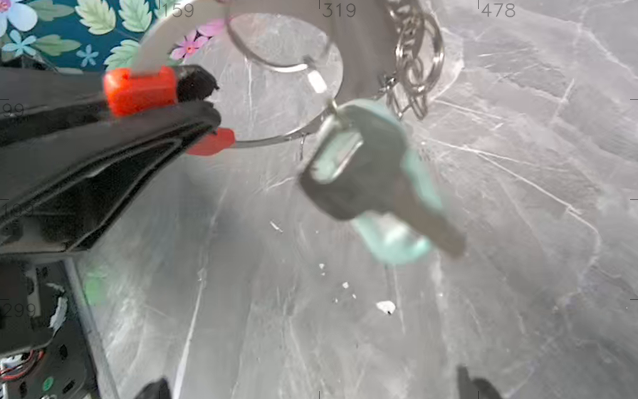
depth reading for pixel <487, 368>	297 mm
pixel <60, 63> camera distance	656 mm
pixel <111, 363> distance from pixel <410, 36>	378 mm
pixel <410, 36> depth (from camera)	142 mm
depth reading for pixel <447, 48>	460 mm
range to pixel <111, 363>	414 mm
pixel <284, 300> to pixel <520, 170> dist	198 mm
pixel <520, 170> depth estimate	356 mm
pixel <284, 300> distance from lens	379 mm
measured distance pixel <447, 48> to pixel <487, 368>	284 mm
